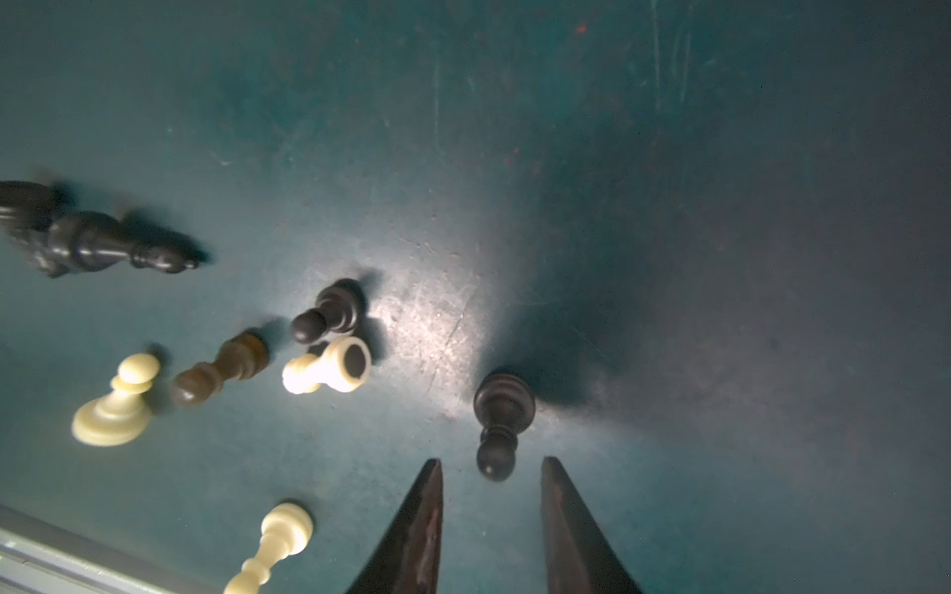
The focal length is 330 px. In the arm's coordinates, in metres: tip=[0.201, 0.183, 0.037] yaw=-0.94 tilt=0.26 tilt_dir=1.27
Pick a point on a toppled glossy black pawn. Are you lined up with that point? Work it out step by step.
Toppled glossy black pawn: pixel (501, 412)
Going straight down, the gripper lands at: (483, 481)
Gap right in the picture ≈ 0.004 m
Gap up in the picture ≈ 0.013 m
Picture right, in the arm's axes = (cos(yaw), sin(yaw)) = (cos(-0.94), sin(-0.94)) = (0.590, -0.808)
Picture up, in the arm's axes = (-sin(yaw), cos(yaw)) = (0.808, 0.590)
Move = gap right × picture right + gap up × picture up = 0.004 × (0.590, -0.808) + 0.013 × (0.808, 0.590) = (0.013, 0.004) m
New position = tip + move = (0.201, 0.183) + (0.013, 0.004) = (0.214, 0.187) m
Distance to move = √(0.013² + 0.004²) = 0.014 m
Lined up (within 0.02 m)? 0.014 < 0.02, so yes
